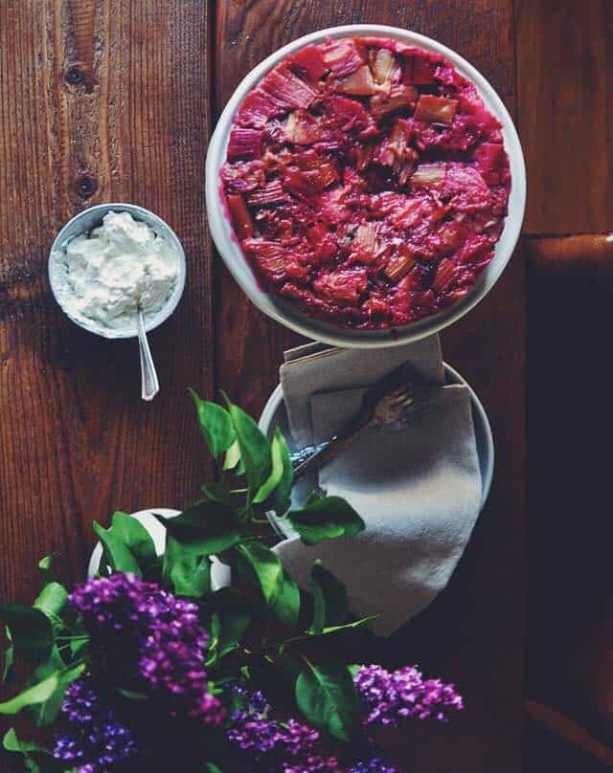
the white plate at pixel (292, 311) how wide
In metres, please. My estimate is 0.26m.
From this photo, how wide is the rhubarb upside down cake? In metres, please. Something like 0.24m.
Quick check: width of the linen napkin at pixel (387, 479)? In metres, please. Roughly 0.20m.
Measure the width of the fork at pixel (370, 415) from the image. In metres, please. Somewhere near 0.03m.
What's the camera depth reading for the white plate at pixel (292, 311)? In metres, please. Roughly 1.20m.
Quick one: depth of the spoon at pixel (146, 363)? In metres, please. About 1.32m from the camera.
